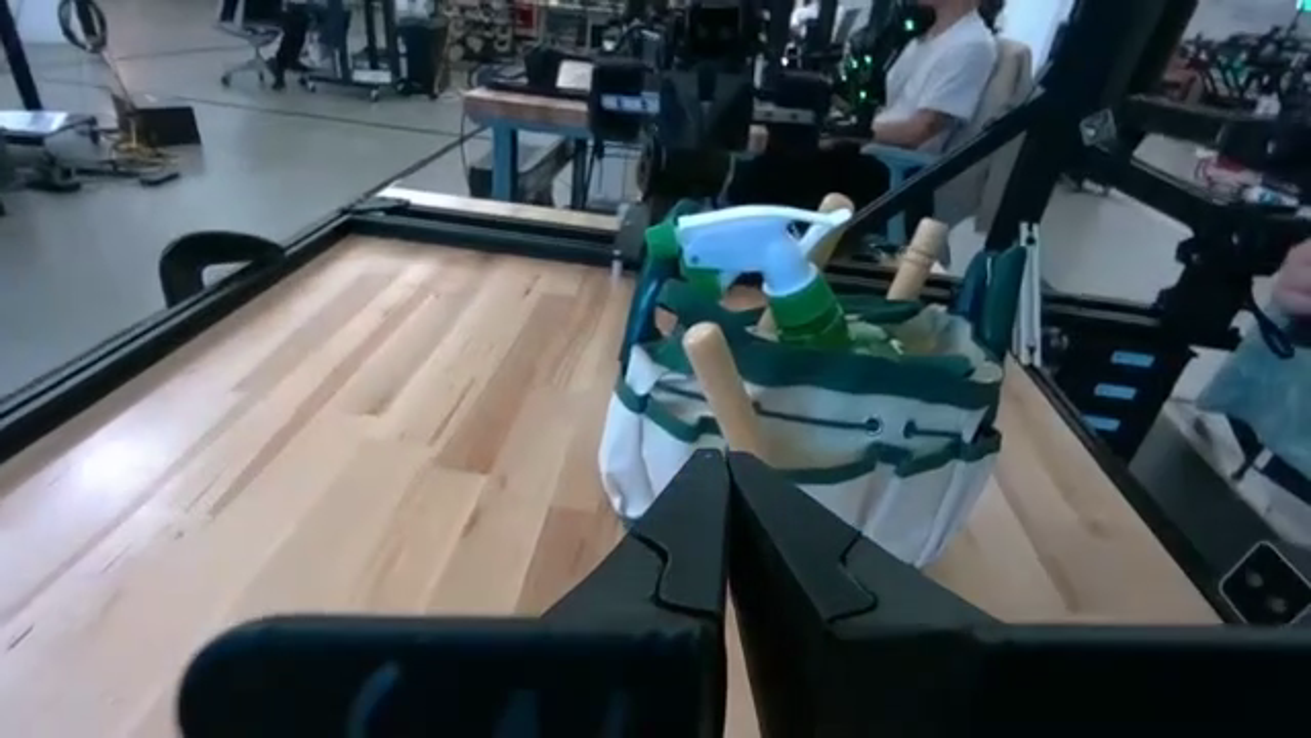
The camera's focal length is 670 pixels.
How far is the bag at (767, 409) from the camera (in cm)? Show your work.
True size ≈ 20.0 cm
Endpoints: (617, 385), (999, 447)
Size in the image = √((999 - 617)² + (447 - 385)²) = 387 px
Depth = focal length · true size / size in the image = 670 · 20.0 / 387 = 34.6 cm
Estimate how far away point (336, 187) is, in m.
3.602
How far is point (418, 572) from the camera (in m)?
0.358
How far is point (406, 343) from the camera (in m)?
0.566
